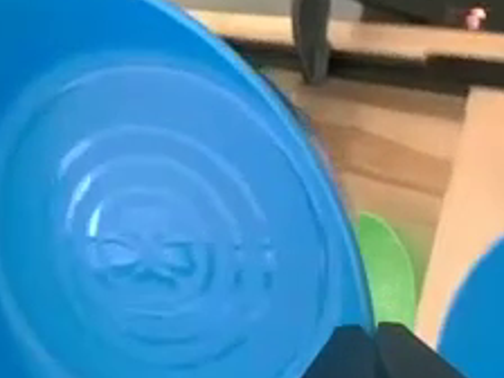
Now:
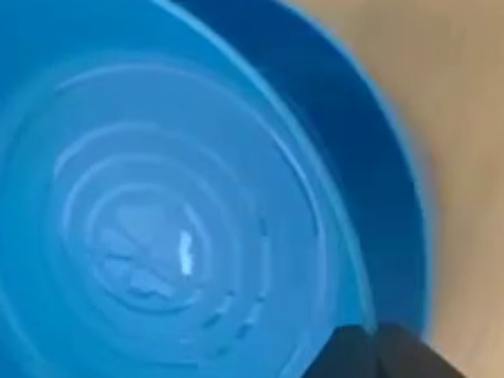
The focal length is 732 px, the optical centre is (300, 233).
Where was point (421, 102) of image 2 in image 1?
out of view
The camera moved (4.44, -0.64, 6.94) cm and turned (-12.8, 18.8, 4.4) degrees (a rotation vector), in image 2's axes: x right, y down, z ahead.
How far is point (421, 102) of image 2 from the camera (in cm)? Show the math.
Match in image 1: out of view, so can't triangulate
Estimated depth ≈ 17.7 cm
